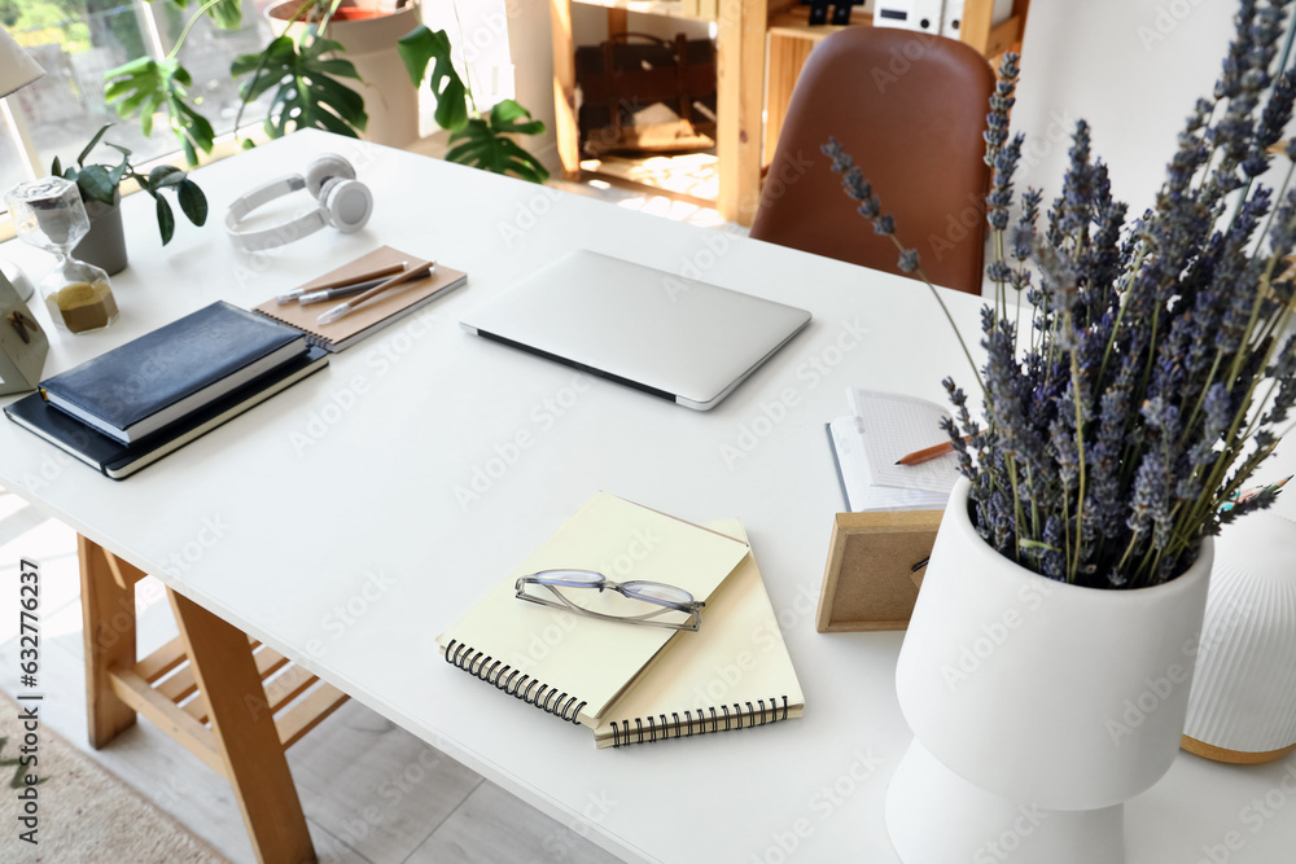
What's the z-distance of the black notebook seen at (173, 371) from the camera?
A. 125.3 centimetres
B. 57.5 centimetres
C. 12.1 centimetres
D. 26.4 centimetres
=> A
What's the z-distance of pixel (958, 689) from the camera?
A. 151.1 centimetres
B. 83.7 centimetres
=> B
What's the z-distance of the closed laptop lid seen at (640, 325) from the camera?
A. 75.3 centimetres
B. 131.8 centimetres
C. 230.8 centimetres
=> B
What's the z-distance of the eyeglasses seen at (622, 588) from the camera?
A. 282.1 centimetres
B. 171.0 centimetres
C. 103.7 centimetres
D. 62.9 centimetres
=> C
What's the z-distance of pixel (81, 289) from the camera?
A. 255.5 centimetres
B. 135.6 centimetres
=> B
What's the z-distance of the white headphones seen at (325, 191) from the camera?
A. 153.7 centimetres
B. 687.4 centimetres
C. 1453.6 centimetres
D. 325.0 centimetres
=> A
